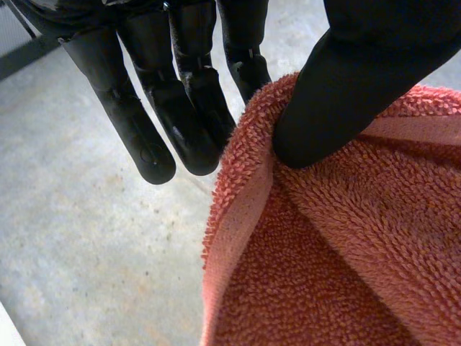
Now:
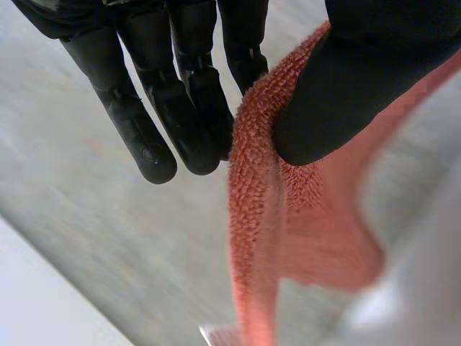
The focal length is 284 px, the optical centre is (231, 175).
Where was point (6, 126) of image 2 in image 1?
[90, 321]
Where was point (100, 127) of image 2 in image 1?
[171, 330]
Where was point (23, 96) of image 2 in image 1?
[108, 293]
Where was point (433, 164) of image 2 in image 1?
out of view
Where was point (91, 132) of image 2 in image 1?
[163, 334]
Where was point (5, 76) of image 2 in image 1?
[97, 273]
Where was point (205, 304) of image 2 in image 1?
out of view
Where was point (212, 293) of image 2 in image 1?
out of view
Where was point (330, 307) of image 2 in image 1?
out of view
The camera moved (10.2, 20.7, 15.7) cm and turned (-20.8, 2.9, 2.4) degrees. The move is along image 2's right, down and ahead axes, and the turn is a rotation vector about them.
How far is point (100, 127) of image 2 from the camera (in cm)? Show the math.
In image 1: (171, 330)
Lens distortion: small
Corrected for the turn = (171, 330) rotated by (20.8, -2.9, -2.4) degrees = (167, 217)
Disparity in y = 217 - 127 = 90 px
Pixels from centre = 217 - 175 = 42 px
Depth = (focal length * move down - pixels from centre * move ahead) / disparity = (284 * 20.7 - 42 * 15.7) / 90 = (5878.8 - 659.4) / 90 = 5219.4 / 90 = 58.0 cm
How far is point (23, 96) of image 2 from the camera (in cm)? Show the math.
In image 1: (108, 293)
Lens distortion: small
Corrected for the turn = (108, 293) rotated by (20.8, -2.9, -2.4) degrees = (104, 190)
Disparity in y = 190 - 96 = 94 px
Pixels from centre = 190 - 175 = 15 px
Depth = (focal length * move down - pixels from centre * move ahead) / disparity = (284 * 20.7 - 15 * 15.7) / 94 = (5878.8 - 235.5) / 94 = 5643.3 / 94 = 60.0 cm
